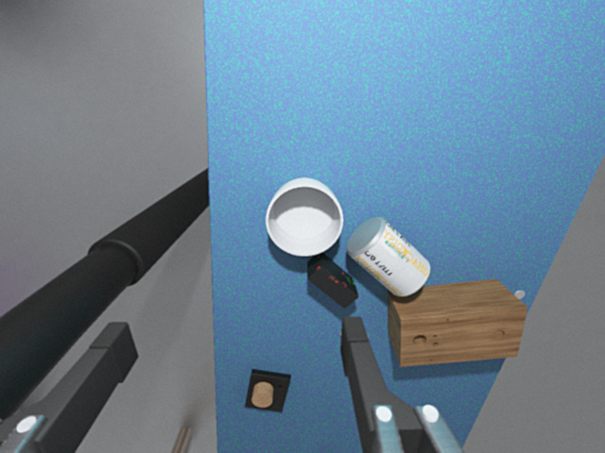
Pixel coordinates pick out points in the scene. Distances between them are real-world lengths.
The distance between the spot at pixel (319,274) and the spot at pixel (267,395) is 30.1 centimeters.
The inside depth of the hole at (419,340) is 1.4 centimeters.
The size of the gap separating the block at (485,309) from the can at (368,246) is 2.4 centimeters.
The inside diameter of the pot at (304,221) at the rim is 10.1 centimeters.
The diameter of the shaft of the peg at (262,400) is 4.0 centimeters.
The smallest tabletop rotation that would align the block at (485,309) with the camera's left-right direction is 7 deg.
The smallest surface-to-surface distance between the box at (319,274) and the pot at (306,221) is 2.4 centimeters.
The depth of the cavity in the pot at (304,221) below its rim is 5.0 centimeters.
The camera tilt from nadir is 23 deg.
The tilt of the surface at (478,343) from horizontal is 0 deg.
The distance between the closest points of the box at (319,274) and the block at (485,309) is 6.5 centimeters.
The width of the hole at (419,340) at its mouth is 2.1 centimeters.
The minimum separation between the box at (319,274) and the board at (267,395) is 22.4 centimeters.
